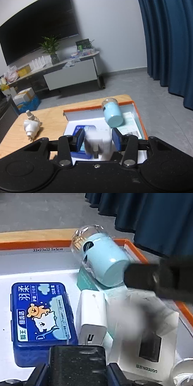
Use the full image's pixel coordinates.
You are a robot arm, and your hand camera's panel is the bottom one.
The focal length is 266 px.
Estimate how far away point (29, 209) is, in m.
1.383
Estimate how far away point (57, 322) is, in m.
0.248
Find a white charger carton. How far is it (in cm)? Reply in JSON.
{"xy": [150, 351], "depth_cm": 23.4}
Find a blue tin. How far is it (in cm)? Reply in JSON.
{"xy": [41, 321], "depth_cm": 24.6}
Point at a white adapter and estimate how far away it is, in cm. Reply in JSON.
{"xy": [92, 316], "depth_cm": 25.1}
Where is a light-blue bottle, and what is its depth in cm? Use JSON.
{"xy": [102, 261], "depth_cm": 28.0}
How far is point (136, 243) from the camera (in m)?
1.271
